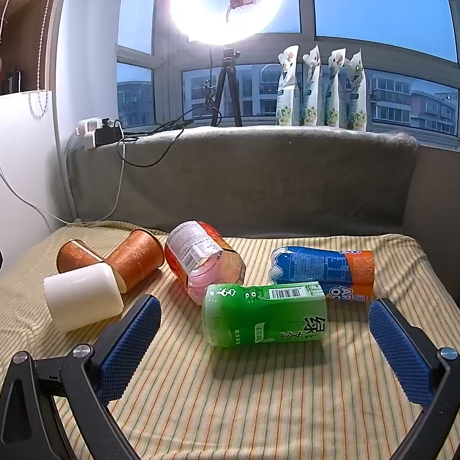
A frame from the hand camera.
Question: To grasp the green bottle, what opening width is needed, in cm?
Answer: around 5.6 centimetres

Question: How far away from the viewer does the green bottle sit, in cm?
Answer: around 22.3 centimetres

Question: Is the striped yellow bedcover nearer to the camera than the grey headboard, or the other way round?
Answer: the striped yellow bedcover

